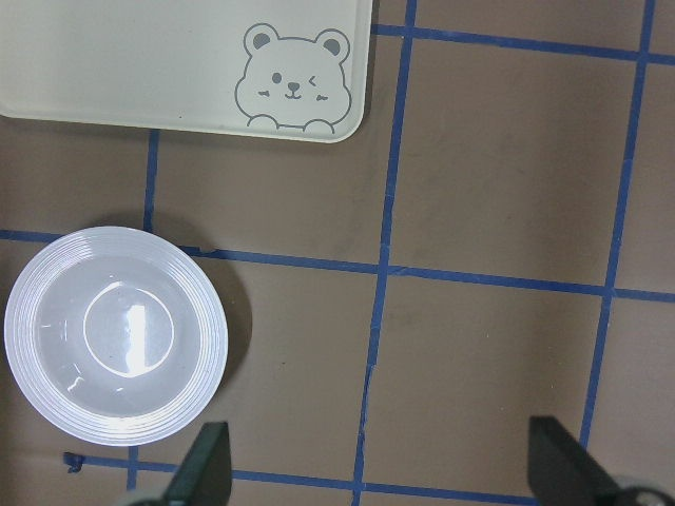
Report the depth value at the point at column 77, row 444. (Unit: inches)
=> About 20.9 inches from the camera.
From the camera, how far is the point at column 139, row 372? (Unit: inches)
=> 20.3 inches or so.
Estimate how far from the lens the point at column 380, row 488 is. (Unit: inches)
=> Close to 21.1 inches.
Where along the depth axis is the point at column 552, row 106, counting from the camera? (Unit: inches)
=> 19.4 inches or so.
Need depth of the point at column 550, row 396 from the camera. (Unit: inches)
=> About 20.7 inches from the camera.
distance camera the point at column 612, row 327
(Unit: inches)
=> 20.4 inches.
